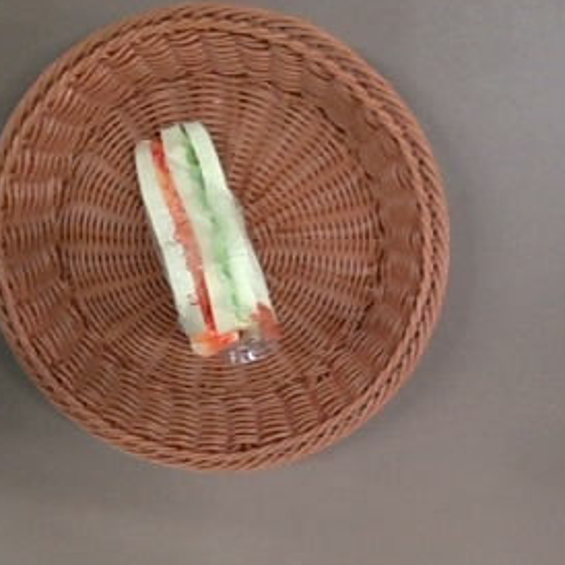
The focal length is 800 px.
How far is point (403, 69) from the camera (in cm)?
51.4
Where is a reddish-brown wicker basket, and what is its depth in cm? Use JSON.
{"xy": [324, 153], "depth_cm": 52.1}
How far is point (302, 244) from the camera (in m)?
0.542
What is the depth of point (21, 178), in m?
0.506
